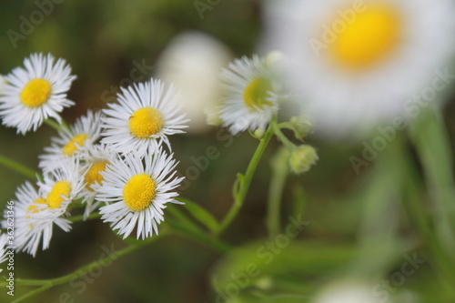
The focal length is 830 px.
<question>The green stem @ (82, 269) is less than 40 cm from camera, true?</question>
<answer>yes</answer>
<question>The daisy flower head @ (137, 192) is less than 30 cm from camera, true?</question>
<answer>yes</answer>
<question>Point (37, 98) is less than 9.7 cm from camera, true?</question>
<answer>no</answer>
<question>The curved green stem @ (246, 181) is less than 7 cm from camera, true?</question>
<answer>no</answer>
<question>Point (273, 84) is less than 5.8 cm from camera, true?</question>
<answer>no</answer>
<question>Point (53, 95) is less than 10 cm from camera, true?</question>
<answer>no</answer>
